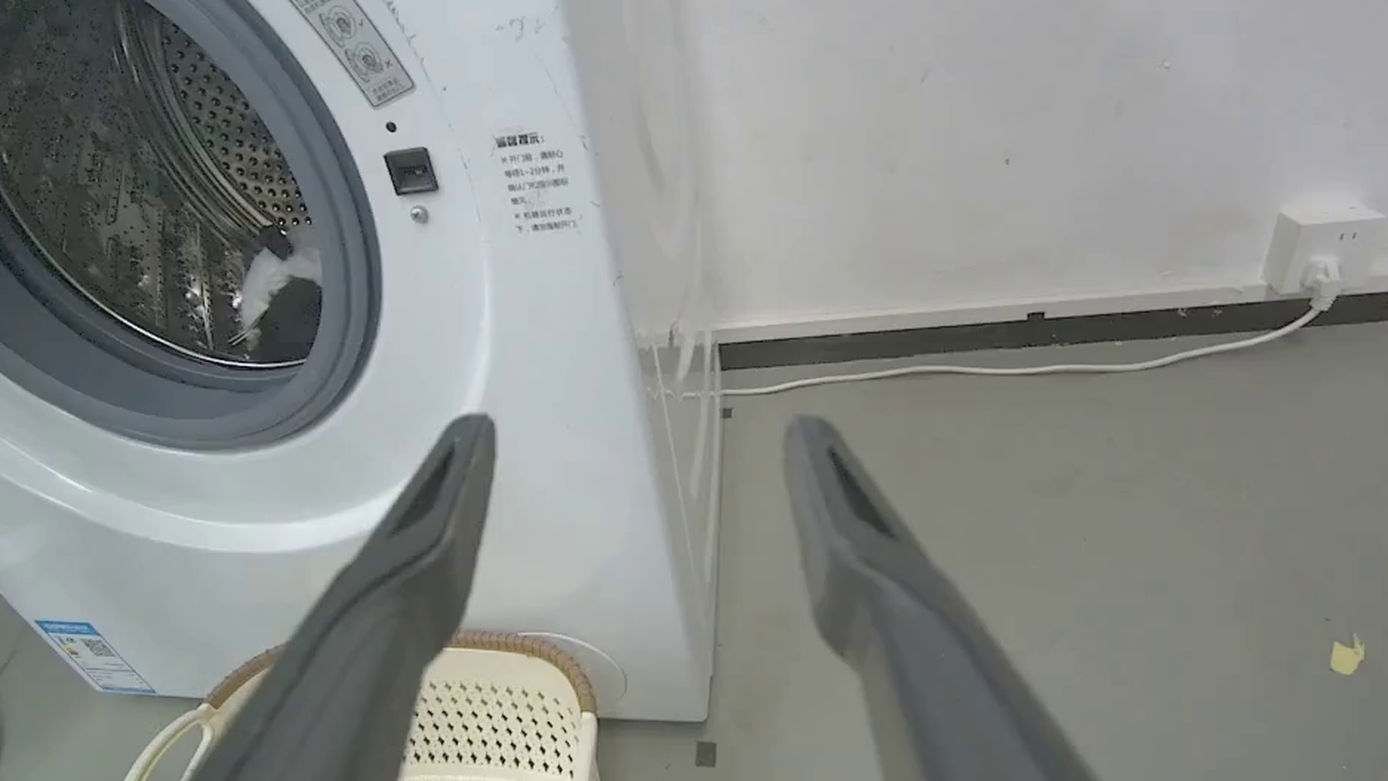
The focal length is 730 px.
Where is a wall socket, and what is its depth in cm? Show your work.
Position in the image: (1325, 228)
Edges: (1270, 248), (1375, 248)
Size in pixels = 1375 - 1270 = 105 px
Real size ≈ 11.2 cm
Distance from the camera = focal length · real size / size in pixels = 730 · 11.2 / 105 = 77.9 cm
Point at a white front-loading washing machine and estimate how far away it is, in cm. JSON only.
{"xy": [218, 137], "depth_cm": 59.9}
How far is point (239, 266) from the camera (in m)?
0.637
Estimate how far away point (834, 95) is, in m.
0.779
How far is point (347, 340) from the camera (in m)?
0.440
